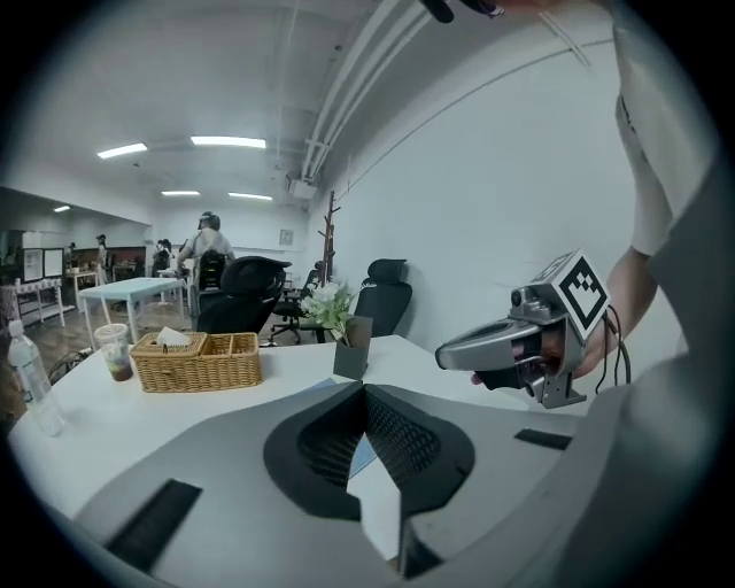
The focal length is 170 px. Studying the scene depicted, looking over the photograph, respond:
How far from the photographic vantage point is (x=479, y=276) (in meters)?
0.652

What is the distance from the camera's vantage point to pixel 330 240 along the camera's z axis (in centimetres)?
143.0

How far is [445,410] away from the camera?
6.1 centimetres

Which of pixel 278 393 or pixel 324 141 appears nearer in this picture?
pixel 278 393

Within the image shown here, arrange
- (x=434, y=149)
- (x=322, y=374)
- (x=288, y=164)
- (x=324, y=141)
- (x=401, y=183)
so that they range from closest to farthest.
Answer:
(x=322, y=374) < (x=434, y=149) < (x=401, y=183) < (x=324, y=141) < (x=288, y=164)

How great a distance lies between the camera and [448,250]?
2.629ft

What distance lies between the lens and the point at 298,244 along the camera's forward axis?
5.223m

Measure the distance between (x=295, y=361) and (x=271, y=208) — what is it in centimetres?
595.7

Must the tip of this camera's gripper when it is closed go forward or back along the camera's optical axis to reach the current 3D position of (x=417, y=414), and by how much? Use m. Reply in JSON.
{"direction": "back", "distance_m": 0.050}

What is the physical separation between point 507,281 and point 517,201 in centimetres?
31.8

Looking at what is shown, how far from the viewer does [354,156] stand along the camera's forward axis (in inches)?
80.73

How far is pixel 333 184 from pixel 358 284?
2.305 meters

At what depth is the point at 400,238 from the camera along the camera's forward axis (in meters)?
1.167

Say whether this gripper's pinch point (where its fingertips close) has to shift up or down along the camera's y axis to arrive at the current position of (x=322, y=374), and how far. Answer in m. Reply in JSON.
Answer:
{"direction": "down", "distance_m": 0.167}

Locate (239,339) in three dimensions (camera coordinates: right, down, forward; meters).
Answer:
(-0.346, 0.126, 0.405)

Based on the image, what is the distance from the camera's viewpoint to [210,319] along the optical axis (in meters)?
0.401

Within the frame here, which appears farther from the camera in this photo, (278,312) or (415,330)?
(278,312)

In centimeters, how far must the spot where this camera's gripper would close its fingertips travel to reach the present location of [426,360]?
53.4

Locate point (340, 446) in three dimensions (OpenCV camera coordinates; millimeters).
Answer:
(-12, 75, 68)

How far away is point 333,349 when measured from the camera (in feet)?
1.940

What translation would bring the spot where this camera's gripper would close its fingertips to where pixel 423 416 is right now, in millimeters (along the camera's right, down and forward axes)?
(15, -5, -52)

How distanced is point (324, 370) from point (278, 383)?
131mm

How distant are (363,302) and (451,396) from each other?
0.903 metres

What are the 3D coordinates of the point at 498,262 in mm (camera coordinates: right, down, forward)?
(522, -122, 573)

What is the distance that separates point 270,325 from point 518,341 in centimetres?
309.7

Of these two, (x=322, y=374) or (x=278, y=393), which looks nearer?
(x=278, y=393)

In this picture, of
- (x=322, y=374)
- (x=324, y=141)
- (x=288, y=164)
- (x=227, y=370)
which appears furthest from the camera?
(x=288, y=164)
